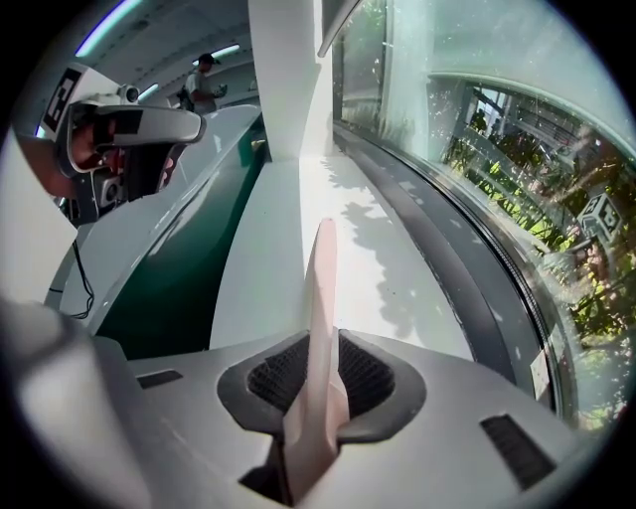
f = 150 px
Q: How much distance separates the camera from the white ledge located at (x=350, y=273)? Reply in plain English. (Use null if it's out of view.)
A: The white ledge located at (x=350, y=273) sits 0.180 m from the camera.
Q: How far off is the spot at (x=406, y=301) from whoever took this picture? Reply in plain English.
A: The camera sees the spot at (x=406, y=301) at a depth of 0.153 m.
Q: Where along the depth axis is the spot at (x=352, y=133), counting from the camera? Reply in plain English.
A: The range from the camera to the spot at (x=352, y=133) is 0.519 m.
